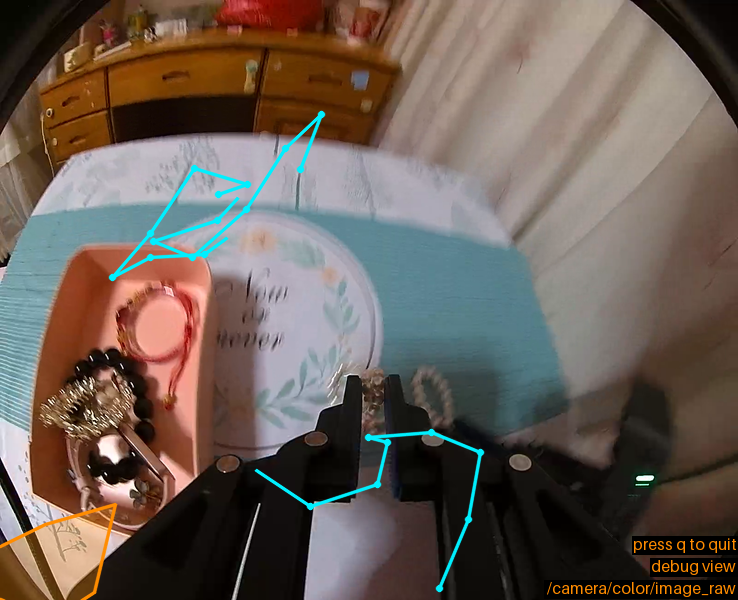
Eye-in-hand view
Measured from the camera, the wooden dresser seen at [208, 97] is 19.9in away.
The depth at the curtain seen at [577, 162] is 10.2in.
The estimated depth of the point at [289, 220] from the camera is 9.8in.
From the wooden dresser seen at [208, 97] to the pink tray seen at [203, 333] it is 30.6in.
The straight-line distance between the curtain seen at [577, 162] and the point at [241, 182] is 16.3in.
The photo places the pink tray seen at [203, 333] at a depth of 5.3in.
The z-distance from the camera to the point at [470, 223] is 13.7in.
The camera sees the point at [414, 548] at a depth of 6.0in.
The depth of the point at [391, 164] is 13.9in.
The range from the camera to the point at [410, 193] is 13.1in.
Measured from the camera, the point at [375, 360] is 8.4in away.
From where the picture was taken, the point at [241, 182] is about 9.9in away.
